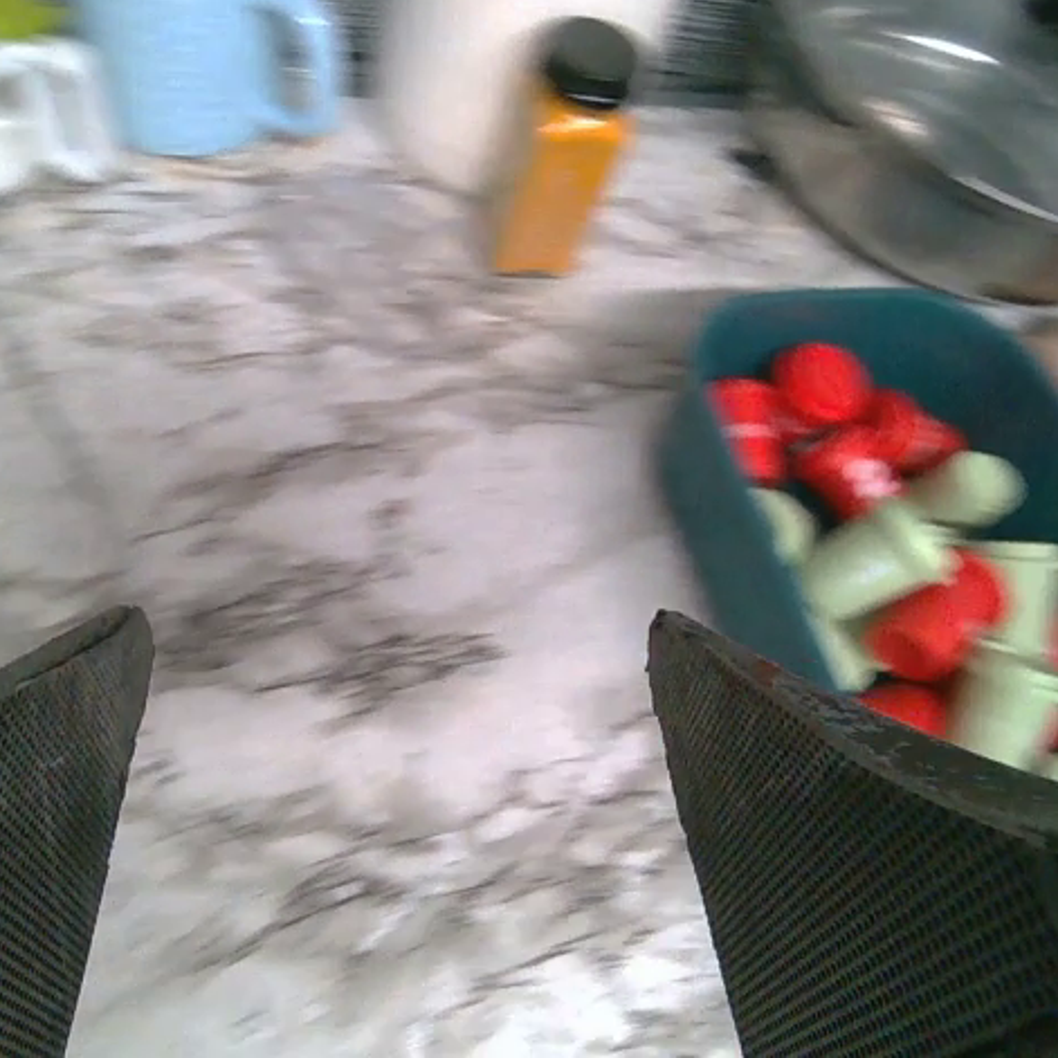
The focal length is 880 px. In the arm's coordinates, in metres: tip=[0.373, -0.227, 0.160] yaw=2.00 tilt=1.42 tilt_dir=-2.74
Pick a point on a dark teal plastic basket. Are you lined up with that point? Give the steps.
Dark teal plastic basket: at (924, 344)
Spot straight below the gripper: (302, 823)
Offset right in the picture ≈ 0.256 m
Offset up in the picture ≈ 0.201 m
Picture right, in the arm's axes = (cos(yaw), sin(yaw)) = (cos(2.00), sin(2.00)) = (-0.416, 0.909)
Picture up, in the arm's axes = (-sin(yaw), cos(yaw)) = (-0.909, -0.416)
Move = offset right × picture right + offset up × picture up = 0.256 × (-0.416, 0.909) + 0.201 × (-0.909, -0.416) = (-0.289, 0.149) m
Target = tip + move = (0.373, -0.227) + (-0.289, 0.149) = (0.084, -0.078) m
Distance to move = √((-0.289)² + 0.149²) = 0.325 m
Lined up (within 0.02 m)? 0.325 ≥ 0.02, so no
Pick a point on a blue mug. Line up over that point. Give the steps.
Blue mug: at (185, 46)
Spot straight below the gripper: (302, 823)
Offset right in the picture ≈ -0.072 m
Offset up in the picture ≈ 0.298 m
Picture right, in the arm's axes = (cos(yaw), sin(yaw)) = (cos(2.00), sin(2.00)) = (-0.416, 0.909)
Picture up, in the arm's axes = (-sin(yaw), cos(yaw)) = (-0.909, -0.416)
Move = offset right × picture right + offset up × picture up = -0.072 × (-0.416, 0.909) + 0.298 × (-0.909, -0.416) = (-0.241, -0.189) m
Target = tip + move = (0.373, -0.227) + (-0.241, -0.189) = (0.132, -0.416) m
Distance to move = √((-0.241)² + (-0.189)²) = 0.306 m
Already lined up (within 0.02 m)? 0.306 ≥ 0.02, so no
